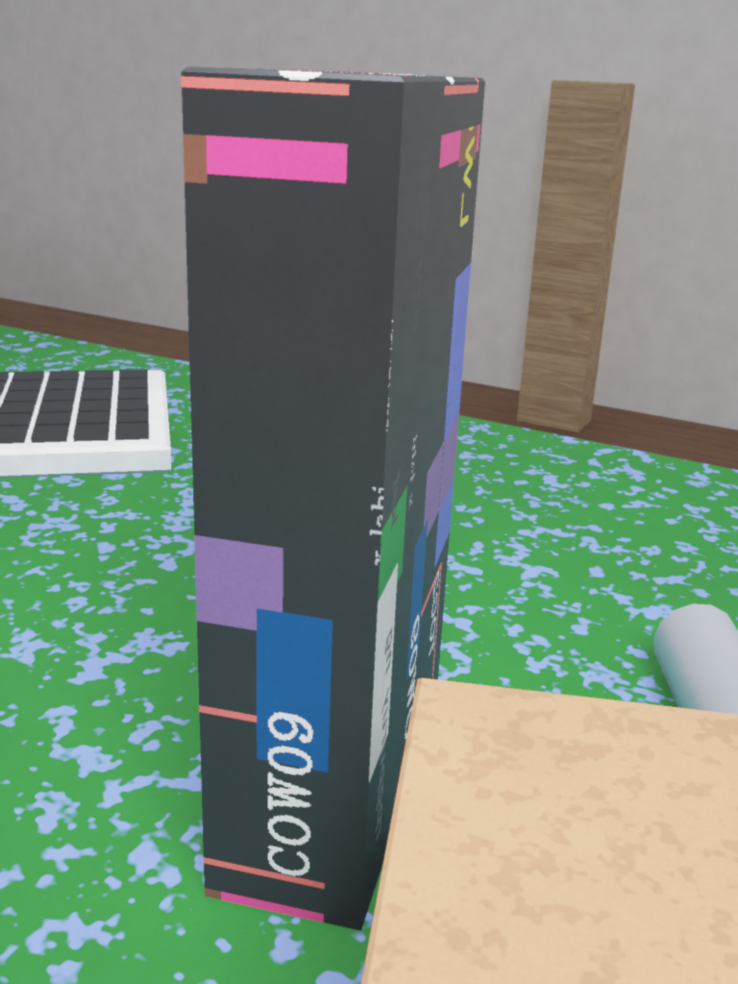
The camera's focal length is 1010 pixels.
When point [122, 325] and point [291, 471] are compared by camera distance, the farther is point [122, 325].
Weighing point [63, 670] against point [365, 274] for camera distance, the nearer is point [365, 274].
From the viewpoint of this photo, the box at [320, 455] is 189 mm away.
The camera sees point [383, 945] at a depth of 126 mm.
Of point [635, 107] and point [458, 526], the one sitting further away is point [635, 107].
